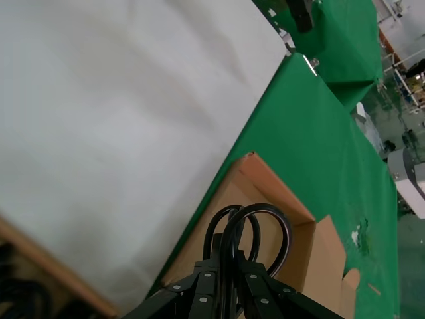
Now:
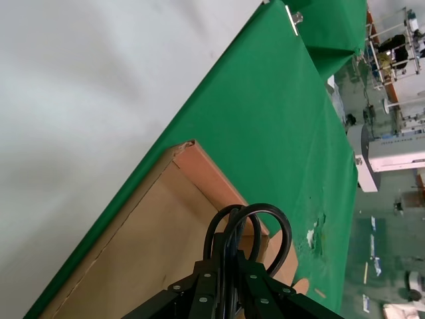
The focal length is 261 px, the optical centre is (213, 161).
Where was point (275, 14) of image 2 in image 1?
[296, 63]
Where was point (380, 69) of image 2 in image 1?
[412, 93]
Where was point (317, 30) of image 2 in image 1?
[335, 68]
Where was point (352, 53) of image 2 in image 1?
[372, 82]
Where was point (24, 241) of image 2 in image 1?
[167, 210]
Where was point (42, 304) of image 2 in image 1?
[179, 247]
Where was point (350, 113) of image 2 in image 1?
[388, 140]
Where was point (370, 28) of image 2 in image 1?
[392, 58]
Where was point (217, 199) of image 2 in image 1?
[274, 196]
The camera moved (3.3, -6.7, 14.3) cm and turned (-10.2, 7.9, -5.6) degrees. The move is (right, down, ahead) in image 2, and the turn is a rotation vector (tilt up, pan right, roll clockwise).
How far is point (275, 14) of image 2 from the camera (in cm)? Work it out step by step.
Same point in image 1: (296, 63)
Lens distortion: small
Without the rotation = (296, 63) rotated by (10.2, -7.9, 5.6) degrees = (275, 18)
Disparity in y = 18 - 14 = 4 px, too small to triangulate
Depth ~ 58.7 cm
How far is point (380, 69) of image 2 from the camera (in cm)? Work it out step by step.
Same point in image 1: (412, 93)
Lens distortion: small
Without the rotation = (412, 93) rotated by (10.2, -7.9, 5.6) degrees = (376, 67)
Disparity in x = 376 - 380 = -4 px, too small to triangulate
Depth ~ 492.4 cm
